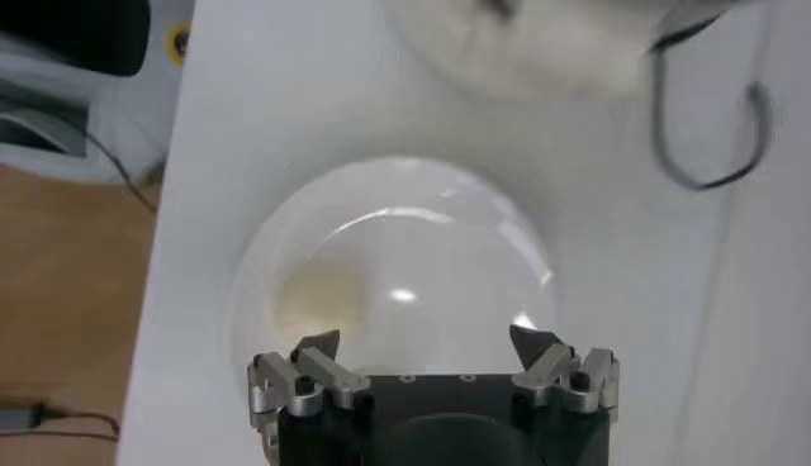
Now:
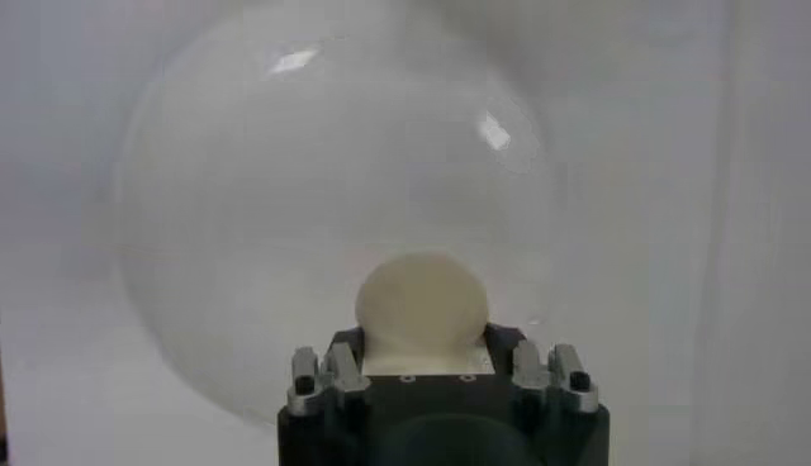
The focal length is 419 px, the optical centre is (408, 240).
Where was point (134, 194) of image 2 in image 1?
[250, 277]
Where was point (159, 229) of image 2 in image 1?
[259, 304]
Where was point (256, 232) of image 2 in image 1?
[326, 315]
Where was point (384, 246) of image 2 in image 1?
[418, 341]
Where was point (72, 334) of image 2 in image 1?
[181, 367]
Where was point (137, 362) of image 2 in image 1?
[219, 396]
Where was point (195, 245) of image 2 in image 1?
[281, 318]
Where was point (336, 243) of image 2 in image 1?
[382, 333]
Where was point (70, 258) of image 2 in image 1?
[192, 312]
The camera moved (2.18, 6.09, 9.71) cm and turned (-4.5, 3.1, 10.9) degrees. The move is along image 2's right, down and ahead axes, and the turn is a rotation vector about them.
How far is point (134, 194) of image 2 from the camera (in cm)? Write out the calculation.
Match in image 1: (250, 277)
Lens distortion: small
Without the rotation = (250, 277) rotated by (4.5, -3.1, -10.9) degrees = (232, 276)
Disparity in x = 232 - 134 = 98 px
Pixels from centre = 232 - 408 = -176 px
Depth = (focal length * move right - pixels from centre * move ahead) / disparity = (419 * 2.18 - (-176) * 9.71) / 98 = (913.42 - (-1708.96)) / 98 = 2622.38 / 98 = 26.8 cm
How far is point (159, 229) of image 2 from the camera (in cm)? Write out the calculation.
Match in image 1: (259, 304)
Lens distortion: small
Without the rotation = (259, 304) rotated by (4.5, -3.1, -10.9) degrees = (247, 301)
Disparity in x = 247 - 159 = 88 px
Pixels from centre = 247 - 408 = -161 px
Depth = (focal length * move right - pixels from centre * move ahead) / disparity = (419 * 2.18 - (-161) * 9.71) / 88 = (913.42 - (-1563.31)) / 88 = 2476.73 / 88 = 28.1 cm
